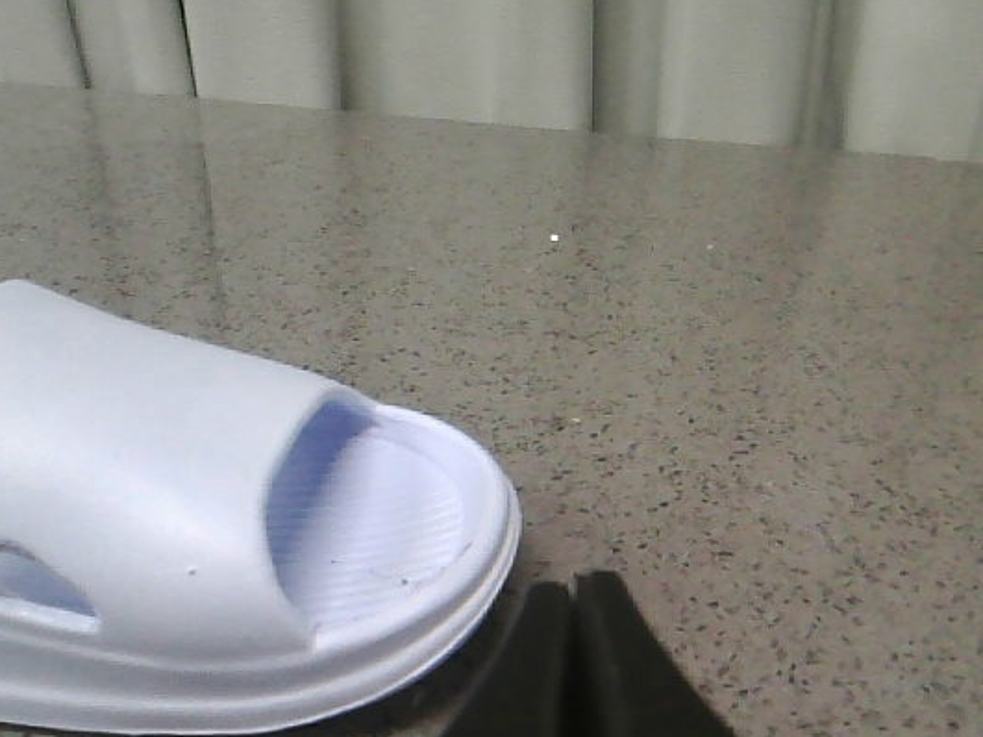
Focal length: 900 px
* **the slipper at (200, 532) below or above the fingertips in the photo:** Above
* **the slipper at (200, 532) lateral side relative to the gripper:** Left
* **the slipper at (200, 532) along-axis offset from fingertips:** 4.3 cm
